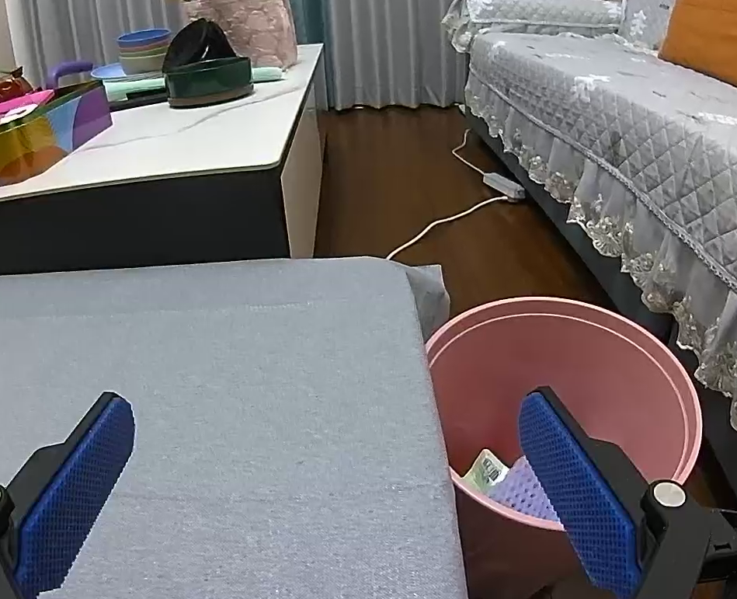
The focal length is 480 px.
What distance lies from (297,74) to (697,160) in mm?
699

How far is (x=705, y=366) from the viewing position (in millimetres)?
479

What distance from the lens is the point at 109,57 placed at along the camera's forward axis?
73.15 inches

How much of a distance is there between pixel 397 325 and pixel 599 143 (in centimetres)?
61.9

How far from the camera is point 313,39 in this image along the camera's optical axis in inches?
76.02

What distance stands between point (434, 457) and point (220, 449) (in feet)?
0.430

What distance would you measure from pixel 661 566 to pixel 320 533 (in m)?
0.208

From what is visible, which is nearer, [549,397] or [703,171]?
[549,397]

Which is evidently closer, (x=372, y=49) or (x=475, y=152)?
(x=475, y=152)

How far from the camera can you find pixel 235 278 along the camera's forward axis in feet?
1.424

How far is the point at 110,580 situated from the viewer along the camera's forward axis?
0.648 ft

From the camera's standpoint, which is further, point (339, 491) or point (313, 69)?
point (313, 69)

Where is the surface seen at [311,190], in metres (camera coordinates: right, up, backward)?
(-0.090, 0.172, -0.740)

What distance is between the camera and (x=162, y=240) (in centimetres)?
43.9

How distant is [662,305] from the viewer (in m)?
0.610

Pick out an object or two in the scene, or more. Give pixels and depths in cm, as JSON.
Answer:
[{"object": "pink bin", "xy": [620, 347], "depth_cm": 41.7}, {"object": "grey table", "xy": [185, 378], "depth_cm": 32.9}]

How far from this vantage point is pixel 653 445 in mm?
368

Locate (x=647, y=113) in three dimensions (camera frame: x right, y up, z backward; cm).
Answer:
(43.4, 27.2, -59.9)
